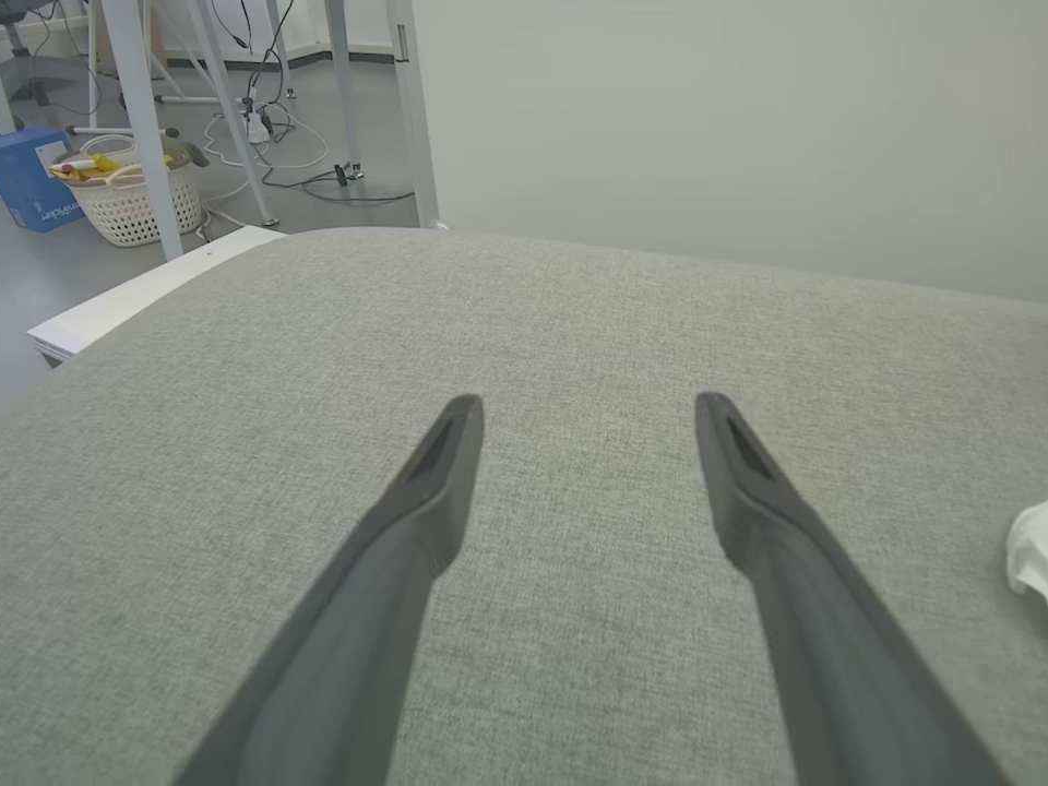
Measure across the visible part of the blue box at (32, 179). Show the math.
Real size ≈ 21.3 cm
Endpoints: (19, 131), (46, 230)
Apparent size = sqrt((46 - 19)^2 + (230 - 131)^2) = 103 px
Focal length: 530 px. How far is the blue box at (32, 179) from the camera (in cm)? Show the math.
Depth = focal length * real size / apparent size = 530 * 21.3 / 103 = 109.6 cm
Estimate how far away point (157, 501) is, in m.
0.191
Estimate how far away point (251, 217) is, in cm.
124.4
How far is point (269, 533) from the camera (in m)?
0.180
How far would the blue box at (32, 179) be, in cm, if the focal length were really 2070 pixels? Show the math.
Depth = focal length * real size / apparent size = 2070 * 21.3 / 103 = 428.1 cm
